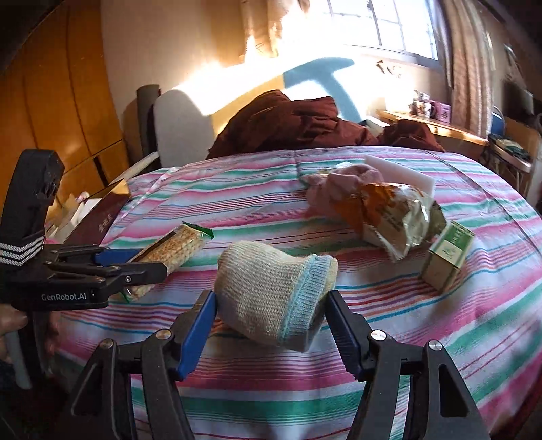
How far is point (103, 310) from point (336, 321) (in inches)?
8.23

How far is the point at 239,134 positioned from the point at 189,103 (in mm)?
669

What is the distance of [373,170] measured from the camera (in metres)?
0.171

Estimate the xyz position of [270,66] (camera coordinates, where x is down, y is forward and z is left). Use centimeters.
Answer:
(-81.7, 74.5, -0.3)

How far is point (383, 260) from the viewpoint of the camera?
158 mm

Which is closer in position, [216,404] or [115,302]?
[216,404]

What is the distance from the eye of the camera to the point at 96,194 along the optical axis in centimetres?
34.6

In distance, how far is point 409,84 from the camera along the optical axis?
741 mm

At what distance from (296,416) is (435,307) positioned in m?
0.120

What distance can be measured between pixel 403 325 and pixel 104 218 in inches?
16.02

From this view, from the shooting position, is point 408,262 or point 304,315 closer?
point 304,315

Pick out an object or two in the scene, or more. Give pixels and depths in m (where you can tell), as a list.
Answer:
- wall (236, 84): 0.792 m
- window (389, 26)

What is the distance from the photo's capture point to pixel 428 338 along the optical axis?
96mm

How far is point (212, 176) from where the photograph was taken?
0.354 meters

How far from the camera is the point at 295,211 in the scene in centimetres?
24.3

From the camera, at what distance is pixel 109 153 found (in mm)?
1034

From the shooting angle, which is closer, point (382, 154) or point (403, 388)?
point (403, 388)

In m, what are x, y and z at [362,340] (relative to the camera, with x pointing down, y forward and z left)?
(0.041, 0.070, -0.037)
